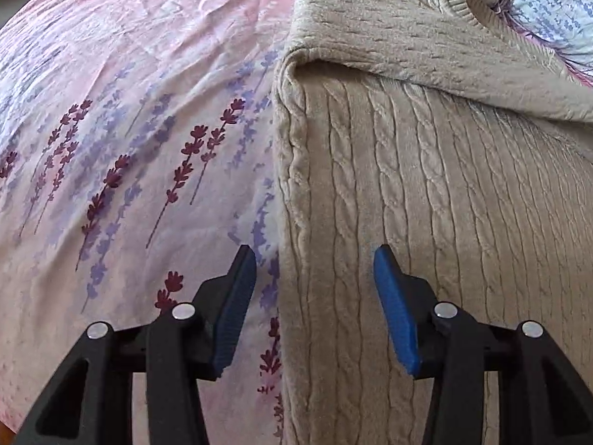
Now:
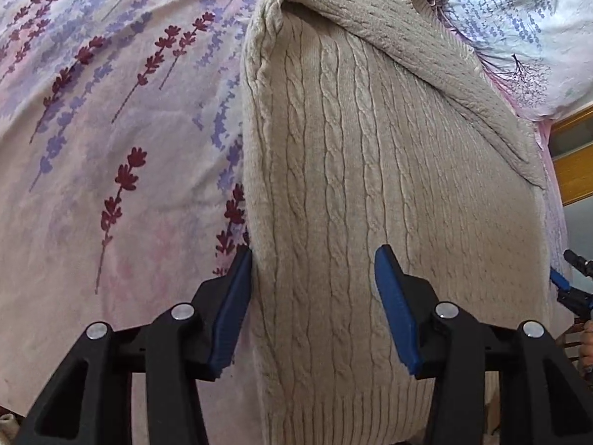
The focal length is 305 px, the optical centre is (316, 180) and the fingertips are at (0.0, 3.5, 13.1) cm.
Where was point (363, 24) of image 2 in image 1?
[401, 64]
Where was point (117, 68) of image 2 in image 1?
[146, 187]
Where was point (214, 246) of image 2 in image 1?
[258, 366]
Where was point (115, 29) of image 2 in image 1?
[139, 144]
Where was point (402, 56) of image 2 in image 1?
[464, 86]
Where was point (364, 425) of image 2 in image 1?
out of view
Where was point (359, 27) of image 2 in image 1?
[397, 69]
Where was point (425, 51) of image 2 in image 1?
[492, 72]
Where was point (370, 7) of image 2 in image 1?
[409, 40]
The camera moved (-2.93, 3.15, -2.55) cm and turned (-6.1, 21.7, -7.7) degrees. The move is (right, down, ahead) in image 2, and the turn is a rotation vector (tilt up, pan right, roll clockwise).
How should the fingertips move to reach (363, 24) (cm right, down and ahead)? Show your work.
Match in image 1: (401, 64)
Lens distortion: too large to triangulate
Depth ≈ 21.8 cm
Right of the camera ≈ 3.7 cm
Down from the camera ≈ -12.3 cm
From the fingertips = (right, down, depth) - fingertips = (3.7, -12.3, 21.8) - (0.0, 3.5, 13.1) = (3.7, -15.8, 8.7) cm
Would closing now pinch that exact spot? no
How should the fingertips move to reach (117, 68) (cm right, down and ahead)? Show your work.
Match in image 1: (146, 187)
Lens distortion: too large to triangulate
Depth ≈ 11.8 cm
Right of the camera ≈ -9.7 cm
Down from the camera ≈ -5.4 cm
From the fingertips = (right, down, depth) - fingertips = (-9.7, -5.4, 11.8) - (0.0, 3.5, 13.1) = (-9.7, -8.9, -1.3) cm
Would closing now pinch that exact spot? no
